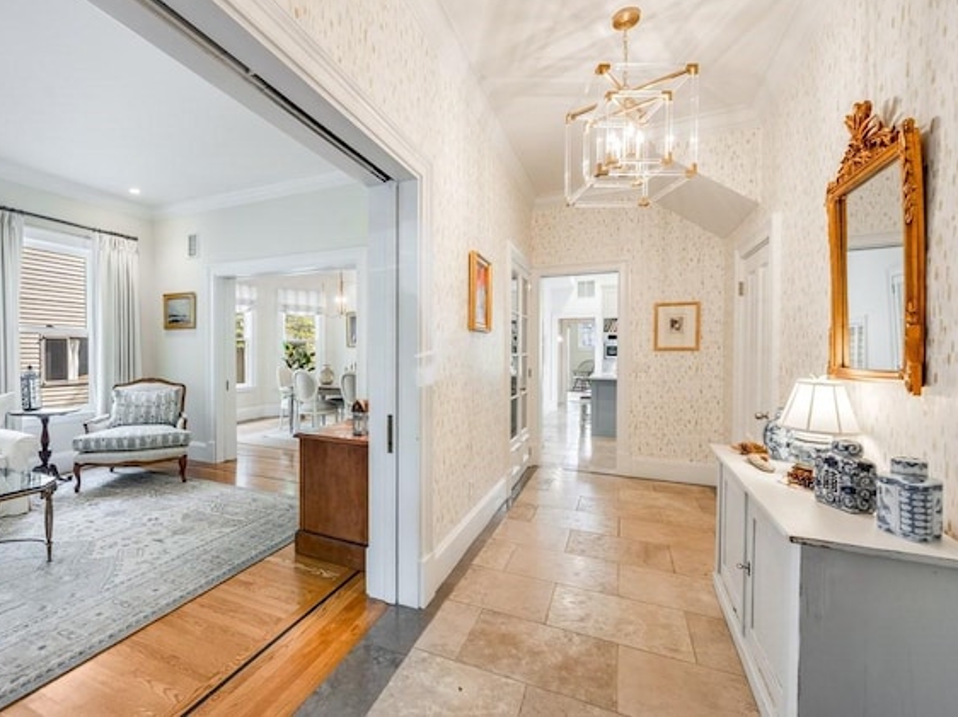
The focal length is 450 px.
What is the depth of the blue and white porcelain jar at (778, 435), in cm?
213.3
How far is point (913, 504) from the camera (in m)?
1.240
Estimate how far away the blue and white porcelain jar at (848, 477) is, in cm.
149.6
